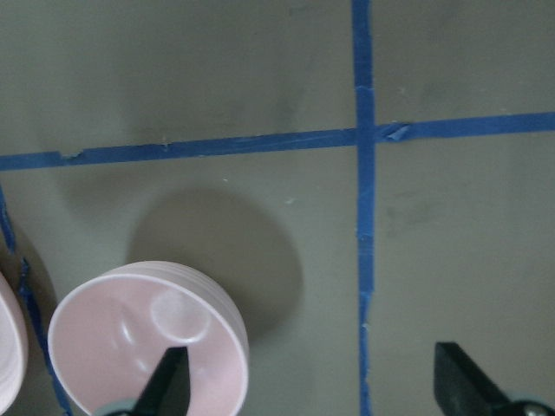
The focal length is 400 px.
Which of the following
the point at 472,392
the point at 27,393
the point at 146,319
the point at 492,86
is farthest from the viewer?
the point at 27,393

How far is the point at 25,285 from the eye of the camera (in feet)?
0.951

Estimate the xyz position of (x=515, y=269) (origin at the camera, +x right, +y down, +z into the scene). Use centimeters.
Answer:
(14.1, 3.6, 24.0)

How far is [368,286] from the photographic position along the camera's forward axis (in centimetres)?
25.6

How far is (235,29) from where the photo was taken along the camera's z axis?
216 millimetres

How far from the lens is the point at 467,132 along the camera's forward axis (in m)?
0.218

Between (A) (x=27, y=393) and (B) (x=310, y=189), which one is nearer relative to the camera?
(B) (x=310, y=189)

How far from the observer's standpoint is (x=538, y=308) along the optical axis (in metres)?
0.246

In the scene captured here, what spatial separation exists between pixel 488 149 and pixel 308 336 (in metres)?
0.162

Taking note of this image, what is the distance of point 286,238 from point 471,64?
14.0 cm

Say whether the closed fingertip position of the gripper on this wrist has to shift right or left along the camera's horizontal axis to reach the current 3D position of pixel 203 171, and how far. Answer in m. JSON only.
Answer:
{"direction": "left", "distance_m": 0.058}

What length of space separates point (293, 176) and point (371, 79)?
0.069 m

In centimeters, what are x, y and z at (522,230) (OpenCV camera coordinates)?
(14.1, 1.2, 23.2)

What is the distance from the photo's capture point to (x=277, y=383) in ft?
0.957

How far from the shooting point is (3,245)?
28.2 cm

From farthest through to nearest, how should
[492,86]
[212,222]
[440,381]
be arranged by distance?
[212,222] → [492,86] → [440,381]

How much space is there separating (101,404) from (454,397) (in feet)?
0.751

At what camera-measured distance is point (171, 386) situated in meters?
0.121

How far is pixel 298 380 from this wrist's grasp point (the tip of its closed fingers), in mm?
144

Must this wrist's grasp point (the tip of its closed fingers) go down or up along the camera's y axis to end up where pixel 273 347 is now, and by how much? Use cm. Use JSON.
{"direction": "down", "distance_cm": 3.9}

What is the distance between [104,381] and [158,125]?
0.173 meters

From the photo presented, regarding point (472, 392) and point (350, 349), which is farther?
point (350, 349)

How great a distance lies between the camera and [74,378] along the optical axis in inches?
9.85

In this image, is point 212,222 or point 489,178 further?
point 212,222

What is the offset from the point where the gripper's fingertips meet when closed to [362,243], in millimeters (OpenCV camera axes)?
(39, -37, 87)

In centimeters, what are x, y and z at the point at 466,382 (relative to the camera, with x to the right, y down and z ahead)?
(5.6, 5.2, 12.0)

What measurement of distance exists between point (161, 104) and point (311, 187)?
0.329 feet
